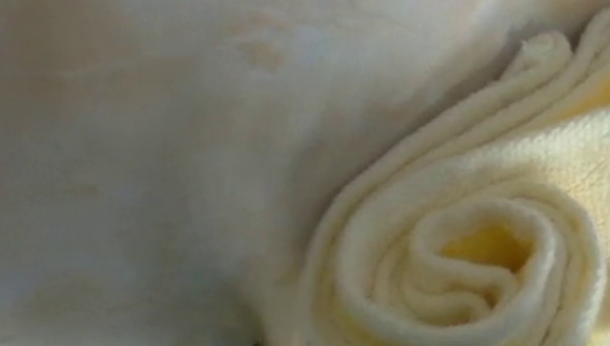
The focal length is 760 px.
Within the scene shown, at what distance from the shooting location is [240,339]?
0.144 metres

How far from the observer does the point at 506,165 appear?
0.438 feet

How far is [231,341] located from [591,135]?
7.7 centimetres

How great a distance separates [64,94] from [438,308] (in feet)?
0.212

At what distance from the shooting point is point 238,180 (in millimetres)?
124

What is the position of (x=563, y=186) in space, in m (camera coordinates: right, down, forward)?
(0.048, 0.002, 0.138)

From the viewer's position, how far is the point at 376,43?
0.124 metres

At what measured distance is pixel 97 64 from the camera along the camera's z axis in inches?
4.04

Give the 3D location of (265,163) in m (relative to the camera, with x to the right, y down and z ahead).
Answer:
(-0.006, -0.001, 0.125)

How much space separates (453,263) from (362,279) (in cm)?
1.6

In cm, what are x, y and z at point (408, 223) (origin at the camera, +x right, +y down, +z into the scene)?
(1.8, 0.9, 13.2)

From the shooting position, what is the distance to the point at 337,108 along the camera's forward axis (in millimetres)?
127

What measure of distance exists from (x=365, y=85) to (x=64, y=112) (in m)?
0.047

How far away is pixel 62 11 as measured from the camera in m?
0.097

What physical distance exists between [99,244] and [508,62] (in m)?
0.079

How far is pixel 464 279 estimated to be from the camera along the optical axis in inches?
4.90

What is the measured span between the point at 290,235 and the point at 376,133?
24mm

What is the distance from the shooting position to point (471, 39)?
5.29 inches
